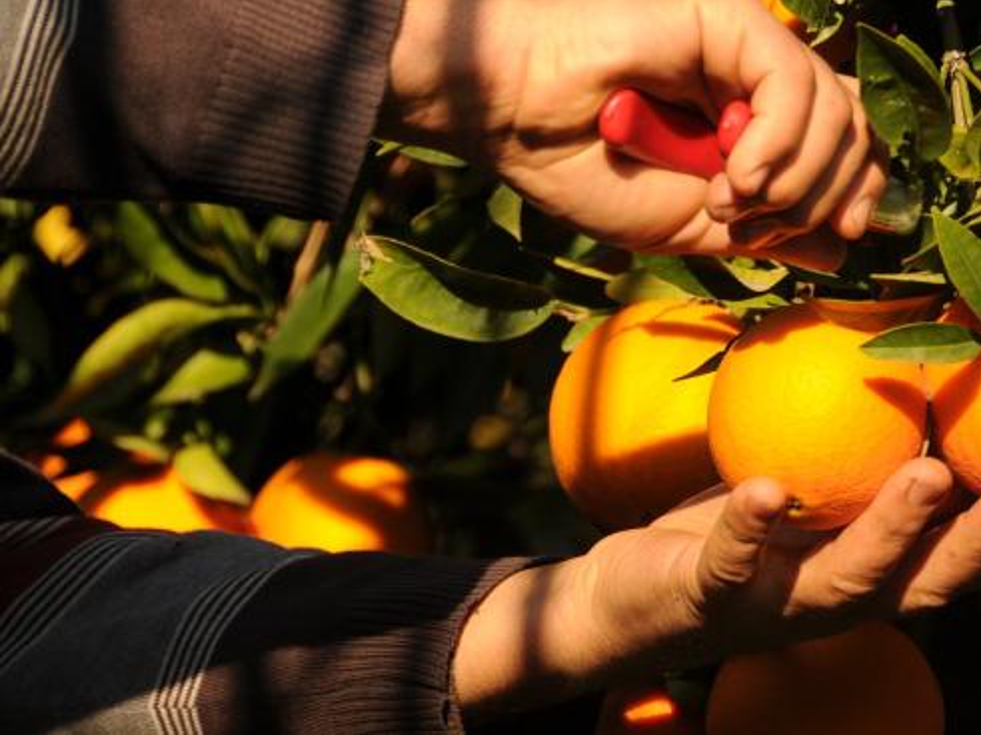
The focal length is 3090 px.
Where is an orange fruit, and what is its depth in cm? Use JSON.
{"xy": [638, 412], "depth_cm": 98.2}
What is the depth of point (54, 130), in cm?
85.9
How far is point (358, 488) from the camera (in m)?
1.19
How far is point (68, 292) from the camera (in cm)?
132.9
